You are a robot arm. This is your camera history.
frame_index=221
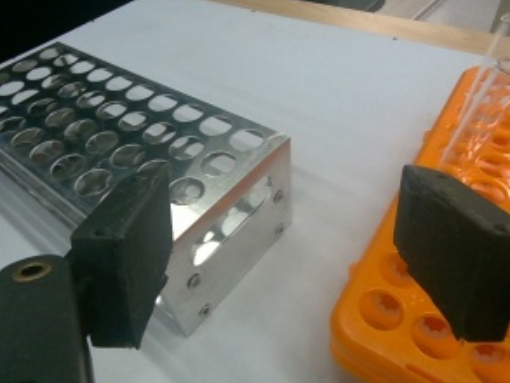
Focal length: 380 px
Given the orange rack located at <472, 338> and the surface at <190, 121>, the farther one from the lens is the surface at <190, 121>.
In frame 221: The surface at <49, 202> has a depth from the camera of 240 mm.
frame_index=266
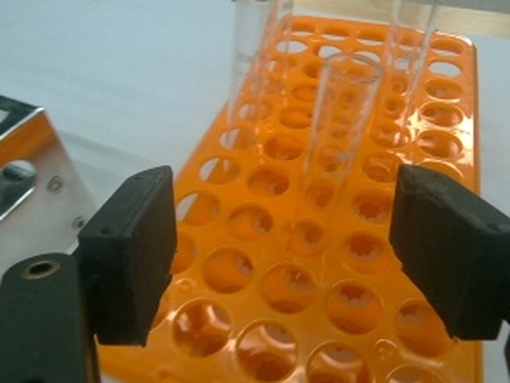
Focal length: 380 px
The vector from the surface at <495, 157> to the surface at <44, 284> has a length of 256 mm.
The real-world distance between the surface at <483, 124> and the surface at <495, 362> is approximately 164 mm.
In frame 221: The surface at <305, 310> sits 214 mm from the camera.
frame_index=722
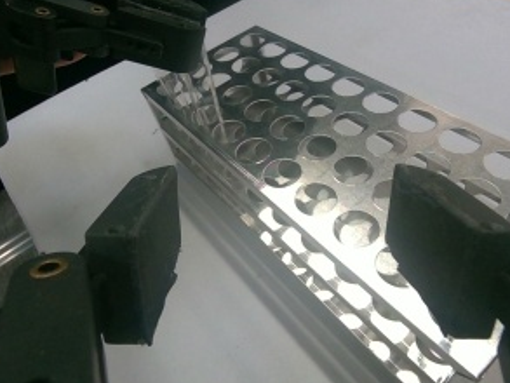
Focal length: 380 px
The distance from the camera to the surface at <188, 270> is 243 mm.
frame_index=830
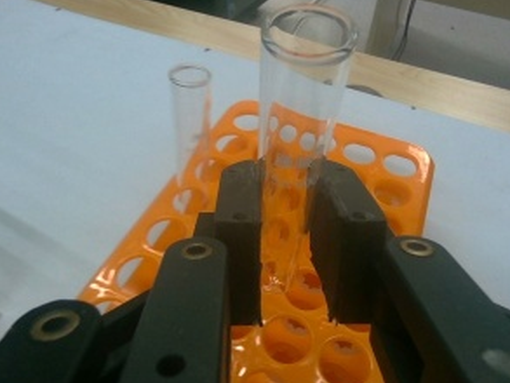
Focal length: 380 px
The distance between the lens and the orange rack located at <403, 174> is 213 mm.
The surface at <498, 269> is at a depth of 220 mm.
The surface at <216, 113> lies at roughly 311 mm from the camera.
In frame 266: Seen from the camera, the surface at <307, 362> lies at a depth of 115 mm.
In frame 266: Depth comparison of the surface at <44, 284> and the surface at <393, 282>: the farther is the surface at <393, 282>.
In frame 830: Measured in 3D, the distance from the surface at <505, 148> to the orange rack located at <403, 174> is 135 mm.
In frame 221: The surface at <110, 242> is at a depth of 68 mm.
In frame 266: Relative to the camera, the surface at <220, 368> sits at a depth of 114 mm.
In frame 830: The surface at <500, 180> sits 267 mm from the camera.
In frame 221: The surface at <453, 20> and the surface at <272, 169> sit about 2230 mm from each other.
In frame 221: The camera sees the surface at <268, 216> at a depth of 227 mm.
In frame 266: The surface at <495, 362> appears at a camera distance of 156 mm.
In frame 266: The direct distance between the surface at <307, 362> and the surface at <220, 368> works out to 27 mm.
